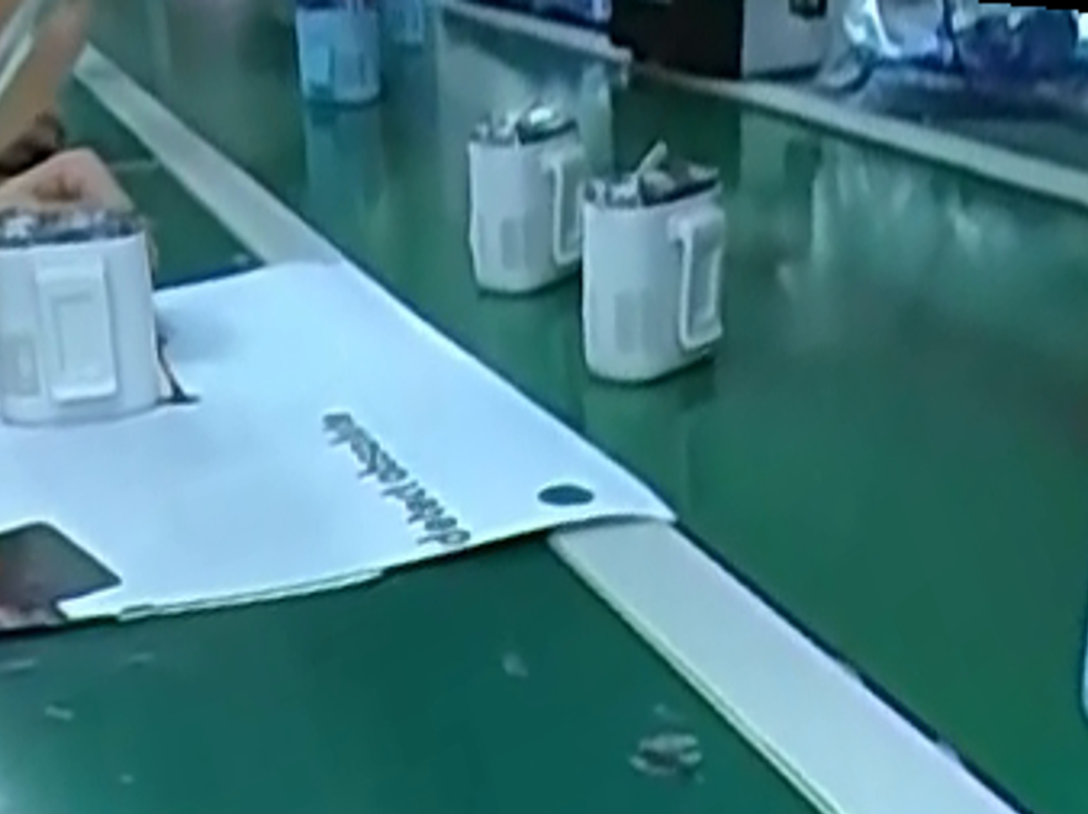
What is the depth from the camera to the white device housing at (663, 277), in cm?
74.9
